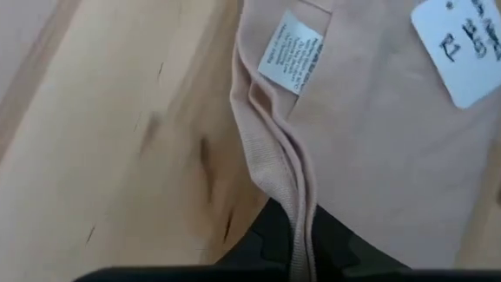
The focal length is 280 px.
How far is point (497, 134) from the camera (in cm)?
15.2
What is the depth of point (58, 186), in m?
0.114
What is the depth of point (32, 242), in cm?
11.2
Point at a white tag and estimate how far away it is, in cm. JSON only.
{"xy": [288, 61], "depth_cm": 12.9}
